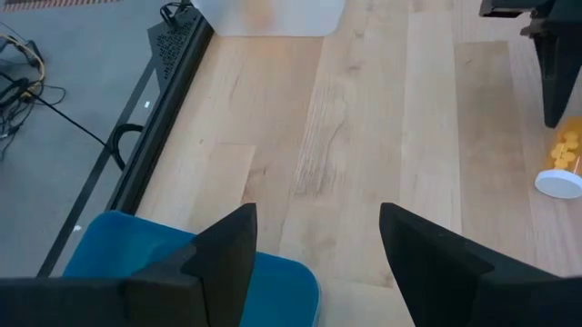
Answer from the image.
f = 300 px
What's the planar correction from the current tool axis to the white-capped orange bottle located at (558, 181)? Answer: 17.5 centimetres right, then 2.4 centimetres down
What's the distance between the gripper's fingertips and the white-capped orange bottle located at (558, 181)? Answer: approximately 19.9 centimetres
